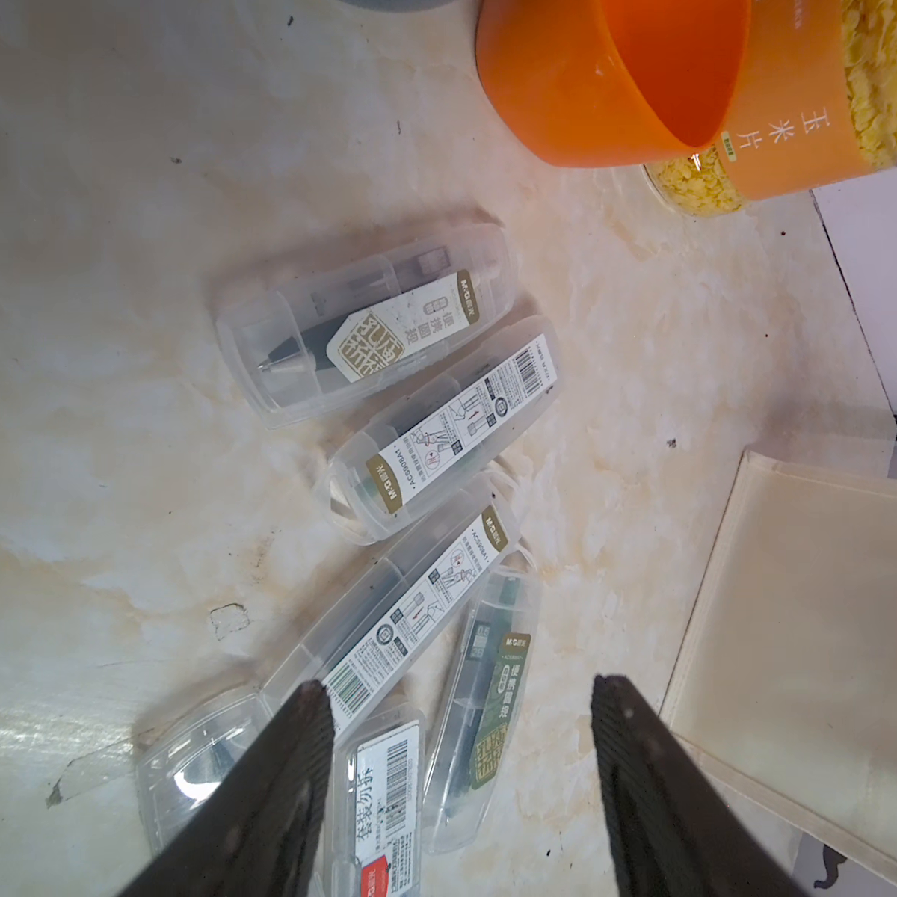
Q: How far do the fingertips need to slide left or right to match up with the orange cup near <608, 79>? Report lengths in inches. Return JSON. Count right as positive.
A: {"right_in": 2.2}
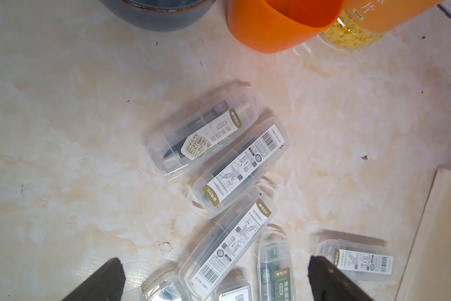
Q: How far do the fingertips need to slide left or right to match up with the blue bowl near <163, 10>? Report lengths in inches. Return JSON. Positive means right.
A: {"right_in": -1.5}
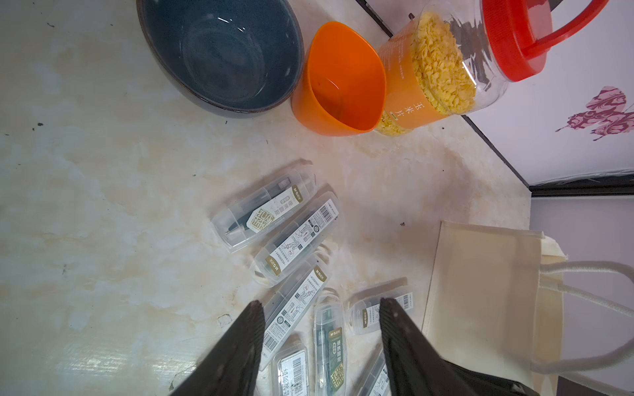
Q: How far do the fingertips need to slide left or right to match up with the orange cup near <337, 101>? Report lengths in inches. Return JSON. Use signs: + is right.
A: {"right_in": 1.1}
